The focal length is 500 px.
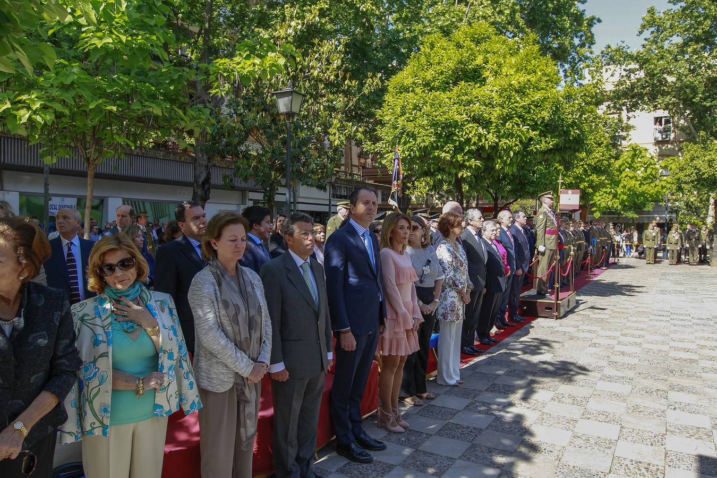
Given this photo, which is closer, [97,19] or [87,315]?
[87,315]

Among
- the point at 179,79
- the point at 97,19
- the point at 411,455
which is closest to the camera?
the point at 411,455

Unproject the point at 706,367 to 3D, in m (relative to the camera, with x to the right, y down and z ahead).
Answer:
(4.76, 1.75, 6.80)

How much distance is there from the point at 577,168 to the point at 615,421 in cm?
2177

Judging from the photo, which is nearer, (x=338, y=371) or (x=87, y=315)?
(x=87, y=315)

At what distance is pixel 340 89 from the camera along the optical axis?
16703mm

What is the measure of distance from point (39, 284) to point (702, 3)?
33.6 meters

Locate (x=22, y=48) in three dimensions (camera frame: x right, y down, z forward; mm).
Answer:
(-2101, -1189, 3104)

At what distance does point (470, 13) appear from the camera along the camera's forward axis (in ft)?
67.4

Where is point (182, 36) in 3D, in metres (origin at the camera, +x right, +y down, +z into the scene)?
(-5.03, -5.79, 14.20)

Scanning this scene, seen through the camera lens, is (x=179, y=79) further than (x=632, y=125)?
No

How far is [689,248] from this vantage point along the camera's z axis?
2542 cm

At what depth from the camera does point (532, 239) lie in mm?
12609

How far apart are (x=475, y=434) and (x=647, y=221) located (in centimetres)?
4576

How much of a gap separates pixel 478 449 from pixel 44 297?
3.48m

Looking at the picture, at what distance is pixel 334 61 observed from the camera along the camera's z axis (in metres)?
14.5

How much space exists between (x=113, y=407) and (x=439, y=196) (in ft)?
53.9

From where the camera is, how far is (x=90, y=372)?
250 cm

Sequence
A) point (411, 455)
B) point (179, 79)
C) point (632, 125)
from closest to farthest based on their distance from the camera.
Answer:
point (411, 455) → point (179, 79) → point (632, 125)

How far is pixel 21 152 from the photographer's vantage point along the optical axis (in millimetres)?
14219

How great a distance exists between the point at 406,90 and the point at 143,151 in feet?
31.5

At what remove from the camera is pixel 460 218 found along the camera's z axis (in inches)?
229

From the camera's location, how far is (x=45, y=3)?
335 cm
